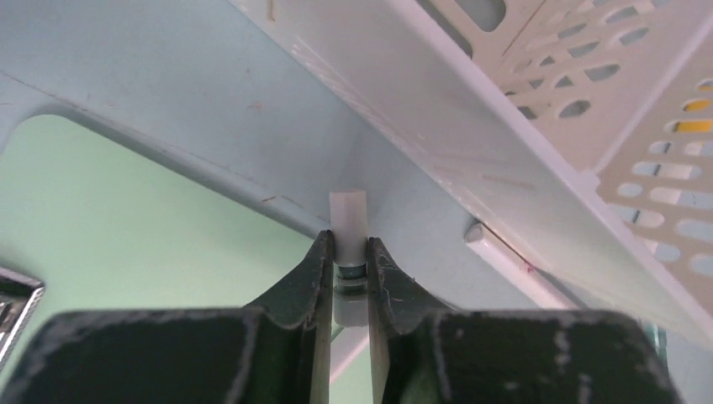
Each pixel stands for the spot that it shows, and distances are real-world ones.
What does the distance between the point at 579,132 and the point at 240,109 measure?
0.114 meters

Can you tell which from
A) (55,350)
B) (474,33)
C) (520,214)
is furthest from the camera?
(474,33)

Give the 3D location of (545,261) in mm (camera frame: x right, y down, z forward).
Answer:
(82, 25, 157)

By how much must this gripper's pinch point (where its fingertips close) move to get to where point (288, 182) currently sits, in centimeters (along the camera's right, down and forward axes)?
(-2.7, -2.6, 0.0)

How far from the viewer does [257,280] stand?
0.153 metres

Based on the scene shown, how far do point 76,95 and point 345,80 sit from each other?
0.095 meters

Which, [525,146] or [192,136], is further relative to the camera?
[192,136]

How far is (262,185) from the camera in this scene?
0.484 feet

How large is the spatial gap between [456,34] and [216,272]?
0.142 meters

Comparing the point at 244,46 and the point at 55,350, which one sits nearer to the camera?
the point at 55,350

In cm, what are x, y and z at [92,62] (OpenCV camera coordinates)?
(-9.3, -4.9, 12.5)

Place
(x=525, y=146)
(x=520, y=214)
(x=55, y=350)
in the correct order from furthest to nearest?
(x=520, y=214) → (x=525, y=146) → (x=55, y=350)

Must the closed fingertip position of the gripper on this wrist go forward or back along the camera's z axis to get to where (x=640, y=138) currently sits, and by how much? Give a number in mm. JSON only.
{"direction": "forward", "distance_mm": 22}

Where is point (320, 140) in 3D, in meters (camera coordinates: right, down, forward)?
(-0.016, -0.026, 0.150)

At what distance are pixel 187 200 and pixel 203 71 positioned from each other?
0.049 meters

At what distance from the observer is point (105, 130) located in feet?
0.426

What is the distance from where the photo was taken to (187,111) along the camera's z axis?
136mm

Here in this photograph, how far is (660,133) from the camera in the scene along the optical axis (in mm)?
165

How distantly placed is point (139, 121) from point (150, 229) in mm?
41

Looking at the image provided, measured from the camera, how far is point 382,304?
8.1 centimetres

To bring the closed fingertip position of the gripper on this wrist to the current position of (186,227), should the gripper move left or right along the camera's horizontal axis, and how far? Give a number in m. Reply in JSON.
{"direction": "left", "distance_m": 0.066}

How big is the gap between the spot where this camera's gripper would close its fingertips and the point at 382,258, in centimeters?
3.4

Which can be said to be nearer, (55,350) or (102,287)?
(55,350)

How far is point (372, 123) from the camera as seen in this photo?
14.9cm

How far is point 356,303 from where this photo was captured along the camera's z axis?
130mm

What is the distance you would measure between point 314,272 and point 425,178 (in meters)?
0.081

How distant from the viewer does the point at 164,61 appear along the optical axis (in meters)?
0.130
